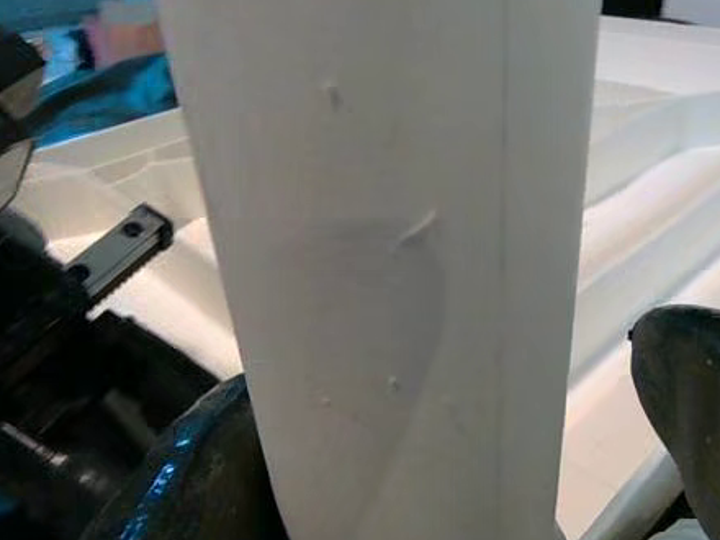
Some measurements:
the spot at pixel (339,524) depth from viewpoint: 6.8 centimeters
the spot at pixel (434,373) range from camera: 6.0 centimeters
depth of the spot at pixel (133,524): 6.1 centimeters
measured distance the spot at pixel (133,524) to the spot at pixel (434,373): 3.1 centimeters
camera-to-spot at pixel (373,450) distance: 6.3 centimeters
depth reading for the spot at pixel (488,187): 5.6 centimeters
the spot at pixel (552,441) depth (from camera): 6.9 centimeters
